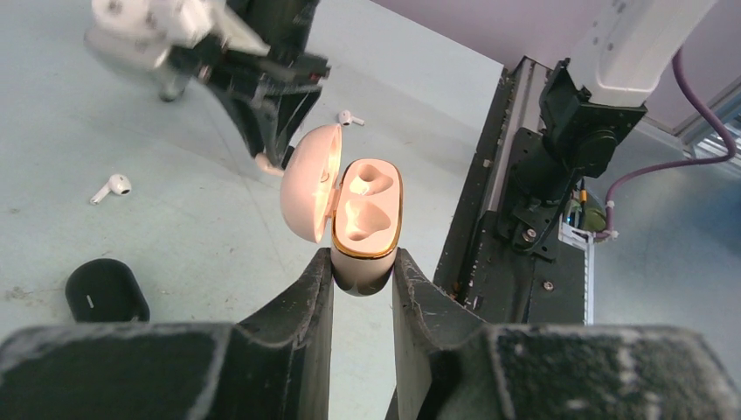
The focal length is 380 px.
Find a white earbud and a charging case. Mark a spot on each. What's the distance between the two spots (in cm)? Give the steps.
White earbud: at (116, 185), depth ≈ 30.7 cm
Charging case: at (358, 201), depth ≈ 12.9 cm
Difference across the image ≈ 20.7 cm
Depth difference = 30.7 − 12.9 = 17.8 cm
Straight-line distance = √(difference across the image² + depth difference²) = √(20.7² + 17.8²) = 27.3 cm
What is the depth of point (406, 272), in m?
0.116
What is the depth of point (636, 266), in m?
0.426
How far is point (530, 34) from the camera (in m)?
0.622
